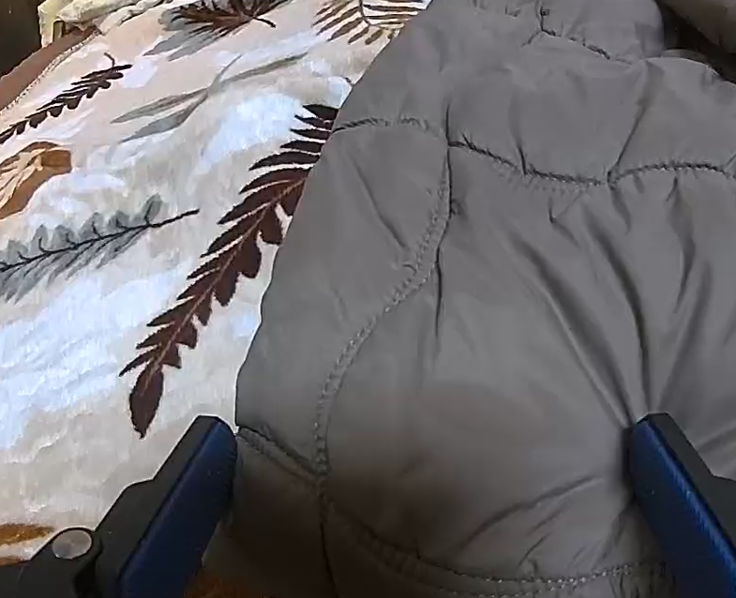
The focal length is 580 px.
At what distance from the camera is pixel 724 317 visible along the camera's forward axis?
0.321ft

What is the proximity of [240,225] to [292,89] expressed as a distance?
102mm

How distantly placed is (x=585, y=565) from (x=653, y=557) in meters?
0.01

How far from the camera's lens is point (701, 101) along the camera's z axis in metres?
0.14

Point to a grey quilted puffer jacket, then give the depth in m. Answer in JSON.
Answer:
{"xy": [626, 239], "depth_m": 0.114}

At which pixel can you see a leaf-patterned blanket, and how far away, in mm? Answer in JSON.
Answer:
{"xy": [64, 239], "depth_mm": 300}

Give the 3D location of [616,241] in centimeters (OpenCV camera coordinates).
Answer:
(5.3, -1.2, 11.5)

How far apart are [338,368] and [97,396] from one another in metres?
0.14

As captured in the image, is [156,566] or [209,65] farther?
[209,65]

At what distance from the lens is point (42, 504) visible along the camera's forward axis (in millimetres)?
176

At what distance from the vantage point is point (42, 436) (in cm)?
19.8

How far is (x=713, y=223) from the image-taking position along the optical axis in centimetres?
11.0

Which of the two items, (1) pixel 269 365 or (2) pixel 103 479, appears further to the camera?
(2) pixel 103 479

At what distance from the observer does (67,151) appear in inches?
14.64

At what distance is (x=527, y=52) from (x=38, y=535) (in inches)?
9.46

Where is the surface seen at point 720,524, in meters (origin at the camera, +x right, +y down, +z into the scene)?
(0.050, 0.034, 0.068)

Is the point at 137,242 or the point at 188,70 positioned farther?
the point at 188,70

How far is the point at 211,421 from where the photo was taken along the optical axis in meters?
0.11

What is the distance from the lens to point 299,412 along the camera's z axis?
112 mm
